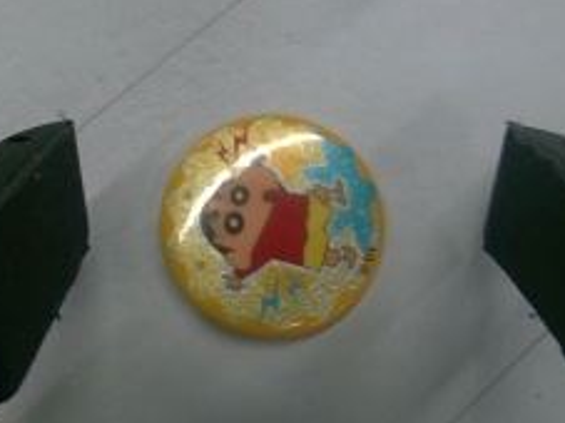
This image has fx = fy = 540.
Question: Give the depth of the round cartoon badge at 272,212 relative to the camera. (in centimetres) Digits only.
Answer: 10.6

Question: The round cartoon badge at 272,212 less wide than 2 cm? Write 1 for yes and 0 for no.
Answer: 0

